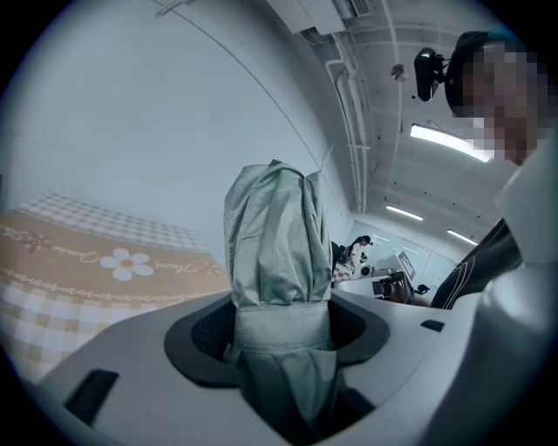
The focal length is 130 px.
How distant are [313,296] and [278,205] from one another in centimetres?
7.0

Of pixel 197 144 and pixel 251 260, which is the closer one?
pixel 251 260

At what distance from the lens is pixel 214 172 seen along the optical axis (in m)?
0.827

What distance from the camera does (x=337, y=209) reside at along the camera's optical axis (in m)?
3.081

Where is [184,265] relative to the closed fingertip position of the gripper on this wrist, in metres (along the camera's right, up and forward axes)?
(-0.385, -0.118, 0.343)

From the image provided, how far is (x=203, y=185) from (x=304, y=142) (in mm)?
1235

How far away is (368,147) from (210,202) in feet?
6.895

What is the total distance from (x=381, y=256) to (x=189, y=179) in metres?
4.839

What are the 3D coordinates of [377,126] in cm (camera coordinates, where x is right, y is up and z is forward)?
(188.0, 183.4, 181.9)

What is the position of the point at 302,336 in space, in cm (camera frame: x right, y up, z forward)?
(1.6, -7.5, 7.0)

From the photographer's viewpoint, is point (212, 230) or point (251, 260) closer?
point (251, 260)

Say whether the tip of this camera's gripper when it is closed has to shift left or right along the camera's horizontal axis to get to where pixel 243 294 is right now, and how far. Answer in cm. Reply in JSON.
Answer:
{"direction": "left", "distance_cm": 3.1}

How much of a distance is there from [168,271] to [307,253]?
0.512 meters

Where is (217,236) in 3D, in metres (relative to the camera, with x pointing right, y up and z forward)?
(-0.506, -0.114, 1.042)

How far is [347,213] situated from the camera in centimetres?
388.0

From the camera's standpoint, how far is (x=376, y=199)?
3.952 metres

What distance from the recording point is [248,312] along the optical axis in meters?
0.077

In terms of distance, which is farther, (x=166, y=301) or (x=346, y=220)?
(x=346, y=220)

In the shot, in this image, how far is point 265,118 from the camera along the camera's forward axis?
0.922 m

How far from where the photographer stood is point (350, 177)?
9.833 ft

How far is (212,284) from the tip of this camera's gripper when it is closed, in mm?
446

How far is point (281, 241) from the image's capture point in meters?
0.089

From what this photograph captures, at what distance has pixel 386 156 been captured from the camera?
2.345m

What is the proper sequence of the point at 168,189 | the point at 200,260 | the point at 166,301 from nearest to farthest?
the point at 166,301
the point at 200,260
the point at 168,189

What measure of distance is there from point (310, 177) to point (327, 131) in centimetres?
214.2

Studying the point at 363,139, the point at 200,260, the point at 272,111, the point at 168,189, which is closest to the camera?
the point at 200,260

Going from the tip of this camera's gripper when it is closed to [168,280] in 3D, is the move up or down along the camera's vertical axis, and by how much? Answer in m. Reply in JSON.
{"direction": "down", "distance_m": 0.132}
